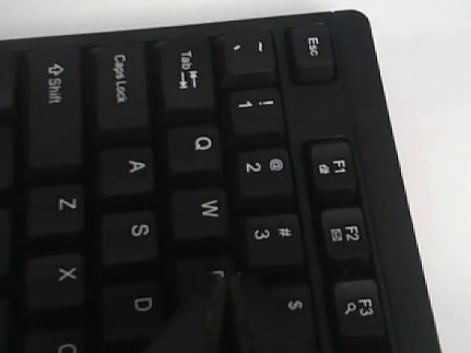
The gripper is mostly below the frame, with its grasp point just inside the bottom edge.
Operator: Shift the hand to face the keyboard at pixel <134, 168>: how much over and up or down, in millimetres?
Robot: Roughly 24 millimeters to the left and 28 millimeters up.
Operator: How far is it, along the gripper's heading, from the fingertips to the keyboard at pixel <134, 168>, in millimetres?
Robot: 39 millimeters in the pointing direction.
